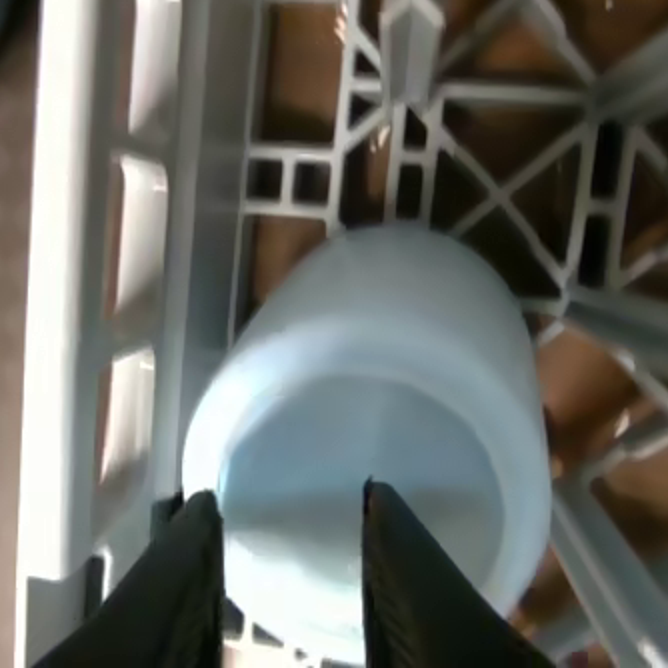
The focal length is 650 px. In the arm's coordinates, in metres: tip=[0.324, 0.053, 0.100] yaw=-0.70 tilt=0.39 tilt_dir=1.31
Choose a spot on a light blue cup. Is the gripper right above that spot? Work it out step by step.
Light blue cup: pixel (367, 409)
Spot straight below the gripper: (279, 535)
Offset right in the picture ≈ 0.012 m
Offset up in the picture ≈ 0.020 m
Picture right, in the arm's axes = (cos(yaw), sin(yaw)) = (cos(-0.70), sin(-0.70)) = (0.765, -0.644)
Picture up, in the arm's axes = (-sin(yaw), cos(yaw)) = (0.644, 0.765)
Move = offset right × picture right + offset up × picture up = 0.012 × (0.765, -0.644) + 0.020 × (0.644, 0.765) = (0.022, 0.008) m
Target = tip + move = (0.324, 0.053) + (0.022, 0.008) = (0.346, 0.061) m
Length of the move = √(0.022² + 0.008²) = 0.023 m
Lined up (within 0.02 m)? 0.023 ≥ 0.02, so no
